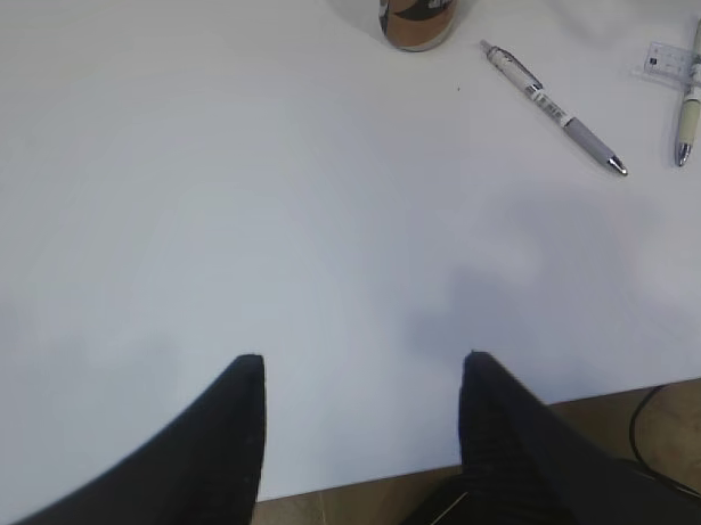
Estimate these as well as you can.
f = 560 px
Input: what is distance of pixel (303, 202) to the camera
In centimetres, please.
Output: 39.1 cm
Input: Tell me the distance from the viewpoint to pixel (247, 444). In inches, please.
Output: 4.1 in
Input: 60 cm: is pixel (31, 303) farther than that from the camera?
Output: no
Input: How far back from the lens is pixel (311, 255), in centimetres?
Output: 37.8 cm
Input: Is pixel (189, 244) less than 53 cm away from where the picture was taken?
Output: yes
